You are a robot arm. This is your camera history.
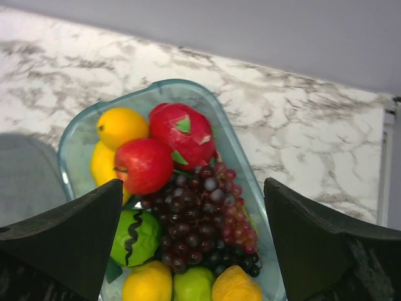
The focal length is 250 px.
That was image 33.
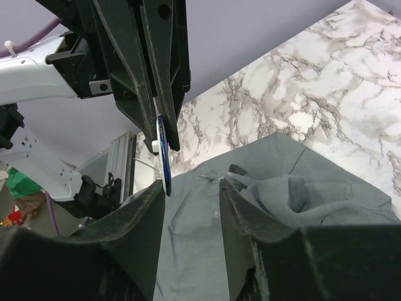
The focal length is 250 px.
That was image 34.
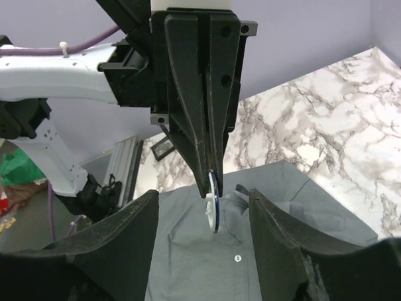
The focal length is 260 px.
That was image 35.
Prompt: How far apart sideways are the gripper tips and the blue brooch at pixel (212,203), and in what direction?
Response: Maybe 0.005 meters to the right.

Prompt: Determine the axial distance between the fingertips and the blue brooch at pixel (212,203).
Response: I'd say 0.010 meters.

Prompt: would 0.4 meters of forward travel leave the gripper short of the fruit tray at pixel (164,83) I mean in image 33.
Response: no

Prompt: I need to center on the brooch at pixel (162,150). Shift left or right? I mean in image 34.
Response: That's left.

